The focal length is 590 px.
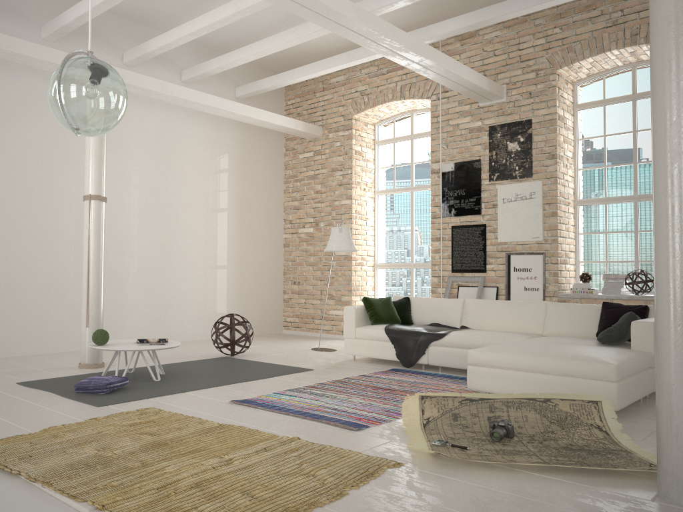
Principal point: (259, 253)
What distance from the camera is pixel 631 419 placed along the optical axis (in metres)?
4.38

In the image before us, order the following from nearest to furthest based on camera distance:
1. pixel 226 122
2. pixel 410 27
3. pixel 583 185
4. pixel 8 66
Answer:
pixel 8 66
pixel 583 185
pixel 410 27
pixel 226 122

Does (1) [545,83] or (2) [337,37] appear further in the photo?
(2) [337,37]

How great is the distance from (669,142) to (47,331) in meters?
6.99

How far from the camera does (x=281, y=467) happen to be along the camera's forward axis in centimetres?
317

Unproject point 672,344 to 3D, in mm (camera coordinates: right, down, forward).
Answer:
(1901, 421, 2737)

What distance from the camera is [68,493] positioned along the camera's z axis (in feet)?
9.10

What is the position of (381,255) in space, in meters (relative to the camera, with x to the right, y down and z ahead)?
(2.11, 0.05, 10.28)

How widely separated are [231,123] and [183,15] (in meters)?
2.09

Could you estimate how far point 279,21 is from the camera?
28.6 feet

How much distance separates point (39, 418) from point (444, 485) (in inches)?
110

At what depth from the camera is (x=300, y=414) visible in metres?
4.41

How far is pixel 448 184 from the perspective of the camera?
28.5ft

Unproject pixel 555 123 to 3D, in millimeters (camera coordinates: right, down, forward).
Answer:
(3817, -1670, 7676)

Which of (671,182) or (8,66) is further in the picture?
(8,66)

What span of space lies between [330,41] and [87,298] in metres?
5.70

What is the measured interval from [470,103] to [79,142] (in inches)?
217

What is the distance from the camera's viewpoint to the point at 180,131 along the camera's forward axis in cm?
935

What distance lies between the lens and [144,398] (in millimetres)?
4926

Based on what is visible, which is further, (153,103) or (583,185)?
(153,103)

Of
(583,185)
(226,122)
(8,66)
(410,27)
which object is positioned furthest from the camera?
(226,122)

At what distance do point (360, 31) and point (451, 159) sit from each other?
11.0 ft

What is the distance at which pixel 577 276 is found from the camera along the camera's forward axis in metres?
8.03
